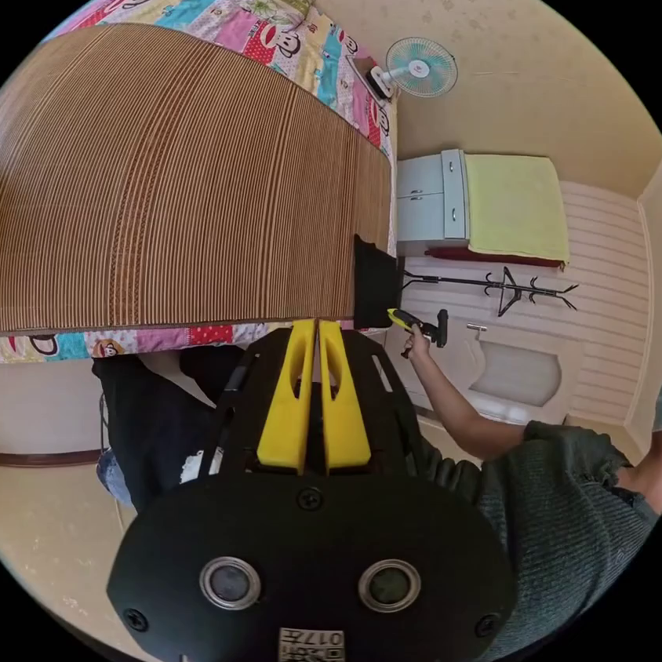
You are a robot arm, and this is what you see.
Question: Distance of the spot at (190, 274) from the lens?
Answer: Approximately 391 mm.

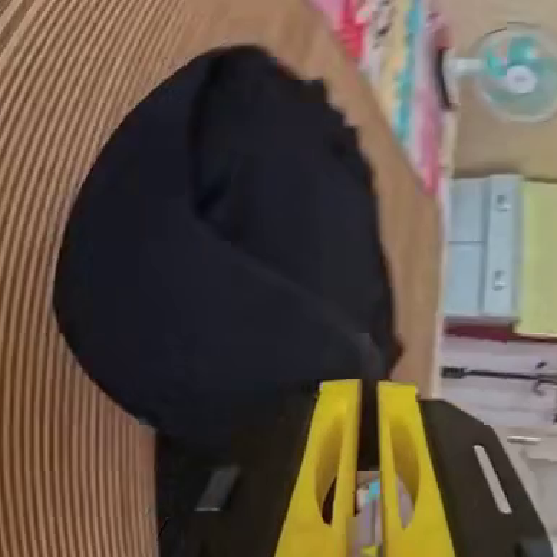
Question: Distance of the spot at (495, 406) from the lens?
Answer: Approximately 2234 mm.

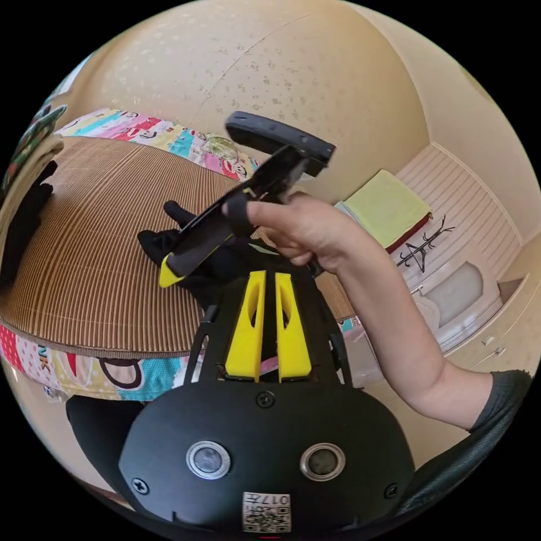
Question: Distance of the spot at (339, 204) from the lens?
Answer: Approximately 2121 mm.

